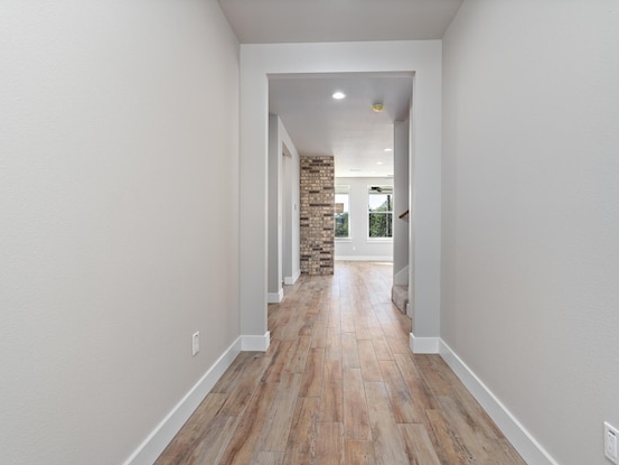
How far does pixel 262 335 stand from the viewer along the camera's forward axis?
2.74 meters

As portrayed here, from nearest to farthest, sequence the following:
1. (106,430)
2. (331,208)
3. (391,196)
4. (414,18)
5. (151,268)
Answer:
1. (106,430)
2. (151,268)
3. (414,18)
4. (331,208)
5. (391,196)

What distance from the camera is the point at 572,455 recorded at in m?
1.10

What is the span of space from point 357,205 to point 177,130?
8.79 metres

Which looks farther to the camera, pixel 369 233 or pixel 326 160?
pixel 369 233

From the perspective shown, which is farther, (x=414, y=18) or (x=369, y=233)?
(x=369, y=233)

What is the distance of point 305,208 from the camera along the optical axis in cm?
721

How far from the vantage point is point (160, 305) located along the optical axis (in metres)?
1.52

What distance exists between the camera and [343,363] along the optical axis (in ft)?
8.05

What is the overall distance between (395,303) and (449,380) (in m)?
2.19

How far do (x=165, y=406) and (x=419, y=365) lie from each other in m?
1.66

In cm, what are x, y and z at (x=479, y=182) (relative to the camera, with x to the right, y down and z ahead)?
(97, -29, 190)

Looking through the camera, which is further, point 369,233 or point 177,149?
point 369,233

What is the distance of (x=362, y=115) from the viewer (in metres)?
4.55

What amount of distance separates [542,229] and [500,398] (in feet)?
2.88

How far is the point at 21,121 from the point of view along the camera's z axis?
88cm

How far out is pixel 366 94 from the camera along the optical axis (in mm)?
3772

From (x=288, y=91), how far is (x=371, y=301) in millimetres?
2799

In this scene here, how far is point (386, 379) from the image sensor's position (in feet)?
7.17

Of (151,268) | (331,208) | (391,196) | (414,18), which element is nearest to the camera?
(151,268)

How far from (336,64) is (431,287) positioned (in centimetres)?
188

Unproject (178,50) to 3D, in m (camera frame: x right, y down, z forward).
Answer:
(-0.63, -0.88, 1.70)

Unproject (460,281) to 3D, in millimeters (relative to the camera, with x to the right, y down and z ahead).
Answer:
(983, 320, 2172)
